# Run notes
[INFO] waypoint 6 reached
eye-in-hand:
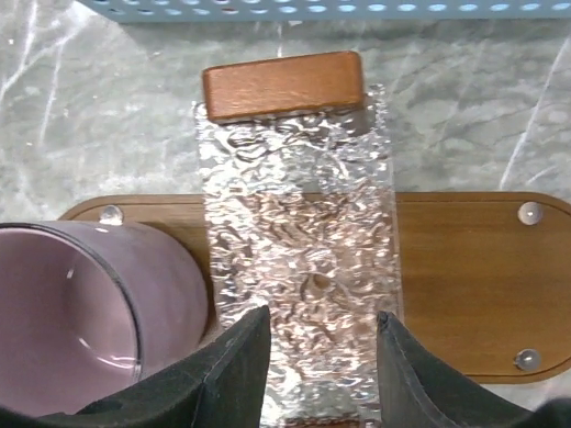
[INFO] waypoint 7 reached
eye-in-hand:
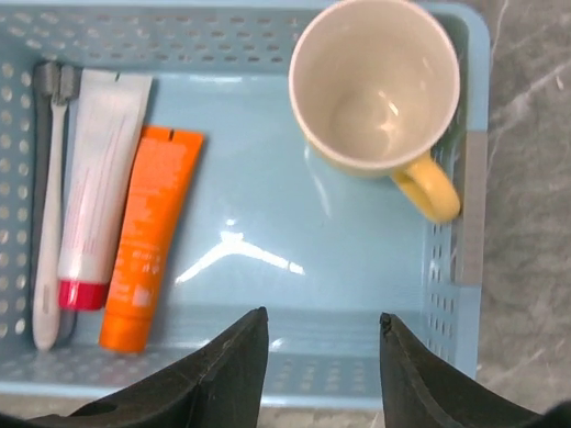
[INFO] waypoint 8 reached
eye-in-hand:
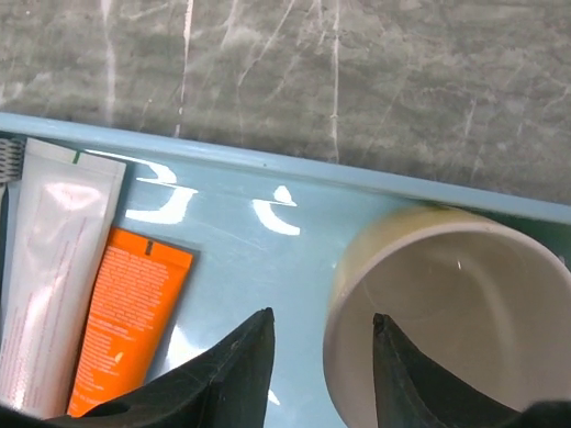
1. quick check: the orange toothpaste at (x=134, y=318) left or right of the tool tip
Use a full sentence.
Compared with the jaws, the orange toothpaste at (x=134, y=318) is off to the left.
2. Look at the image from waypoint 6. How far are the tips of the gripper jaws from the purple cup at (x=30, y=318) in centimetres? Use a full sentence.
The gap from the gripper tips to the purple cup at (x=30, y=318) is around 15.7 centimetres.
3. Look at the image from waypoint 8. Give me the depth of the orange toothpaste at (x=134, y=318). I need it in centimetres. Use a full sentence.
From where the picture was taken, the orange toothpaste at (x=134, y=318) is about 23.1 centimetres away.
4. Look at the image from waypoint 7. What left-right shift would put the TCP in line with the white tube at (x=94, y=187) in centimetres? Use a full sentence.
Measured sideways from the fingers, the position of the white tube at (x=94, y=187) is 15.3 centimetres to the left.
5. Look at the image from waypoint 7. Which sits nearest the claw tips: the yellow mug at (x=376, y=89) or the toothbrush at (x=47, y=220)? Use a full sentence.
For the yellow mug at (x=376, y=89) versus the toothbrush at (x=47, y=220), the item nearer the tool tip is the yellow mug.
